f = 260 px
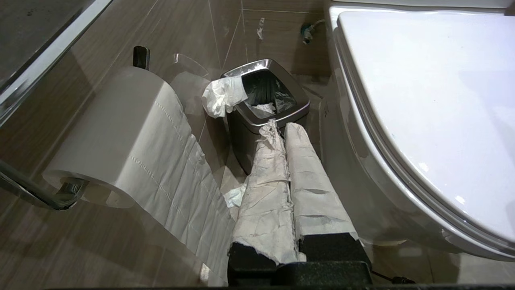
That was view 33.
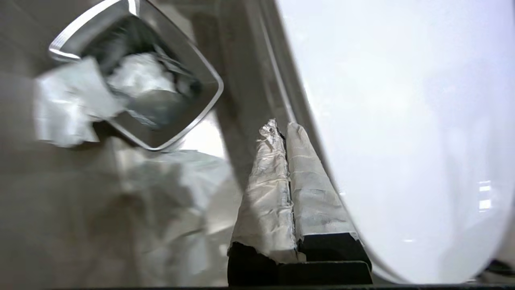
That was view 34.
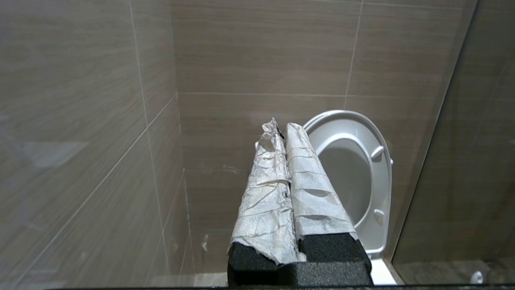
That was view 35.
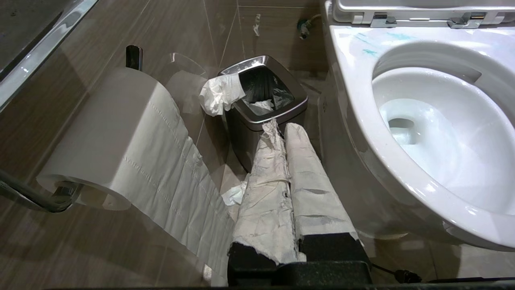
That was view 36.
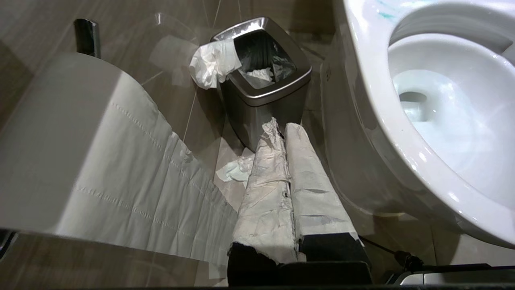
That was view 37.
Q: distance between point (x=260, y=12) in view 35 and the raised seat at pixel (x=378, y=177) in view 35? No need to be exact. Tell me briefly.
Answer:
Approximately 632 mm.
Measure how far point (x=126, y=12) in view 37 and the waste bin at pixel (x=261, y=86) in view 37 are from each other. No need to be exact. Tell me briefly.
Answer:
Somewhere around 339 mm.
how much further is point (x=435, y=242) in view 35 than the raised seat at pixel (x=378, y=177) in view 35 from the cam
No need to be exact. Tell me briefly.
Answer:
By about 501 mm.
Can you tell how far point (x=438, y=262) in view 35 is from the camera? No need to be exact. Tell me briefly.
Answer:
Its depth is about 1333 mm.
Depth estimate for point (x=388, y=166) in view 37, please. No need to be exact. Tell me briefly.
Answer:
Looks like 382 mm.
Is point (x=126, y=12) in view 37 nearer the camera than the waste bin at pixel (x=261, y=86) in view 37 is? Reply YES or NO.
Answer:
YES
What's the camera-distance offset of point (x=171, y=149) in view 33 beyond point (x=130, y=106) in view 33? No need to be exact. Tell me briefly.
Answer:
My estimate is 40 mm.
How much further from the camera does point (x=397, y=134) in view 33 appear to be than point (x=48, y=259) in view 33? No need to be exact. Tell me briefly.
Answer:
by 150 mm
